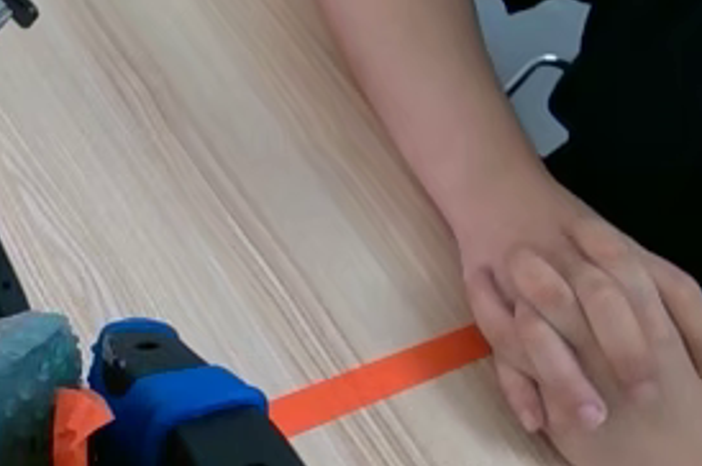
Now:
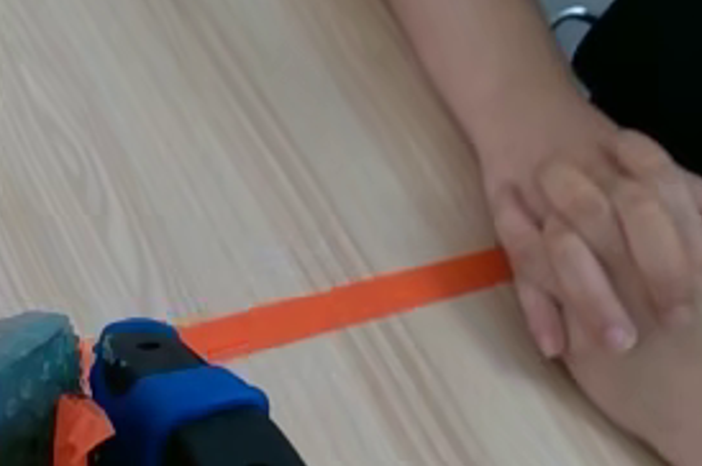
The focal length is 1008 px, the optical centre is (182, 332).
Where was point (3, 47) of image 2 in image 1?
[6, 178]
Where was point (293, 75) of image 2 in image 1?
[276, 174]
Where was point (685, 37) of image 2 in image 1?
[643, 108]
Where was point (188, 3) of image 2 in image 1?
[174, 114]
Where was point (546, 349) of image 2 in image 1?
[528, 424]
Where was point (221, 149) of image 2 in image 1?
[213, 256]
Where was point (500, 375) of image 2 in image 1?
[486, 449]
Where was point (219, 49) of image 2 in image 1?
[205, 157]
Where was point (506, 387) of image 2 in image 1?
[491, 461]
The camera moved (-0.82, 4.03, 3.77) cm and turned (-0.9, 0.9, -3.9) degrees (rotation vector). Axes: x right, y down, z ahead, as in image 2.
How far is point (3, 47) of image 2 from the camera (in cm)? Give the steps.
In image 1: (6, 178)
Lens distortion: small
Without the rotation = (6, 178) rotated by (0.9, -0.9, 3.9) degrees = (1, 149)
Disparity in y = 149 - 47 = 102 px
Pixels from centre = 149 - 332 = -183 px
Depth = (focal length × move down - pixels from centre × move ahead) / disparity = (1008 × 4.03 - (-183) × 3.77) / 102 = (4062.24 - (-689.91)) / 102 = 4752.15 / 102 = 46.6 cm
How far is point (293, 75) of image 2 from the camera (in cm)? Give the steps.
In image 1: (276, 174)
Lens distortion: small
Without the rotation = (276, 174) rotated by (0.9, -0.9, 3.9) degrees = (271, 164)
Disparity in y = 164 - 75 = 89 px
Pixels from centre = 164 - 332 = -168 px
Depth = (focal length × move down - pixels from centre × move ahead) / disparity = (1008 × 4.03 - (-168) × 3.77) / 89 = (4062.24 - (-633.36)) / 89 = 4695.6 / 89 = 52.8 cm
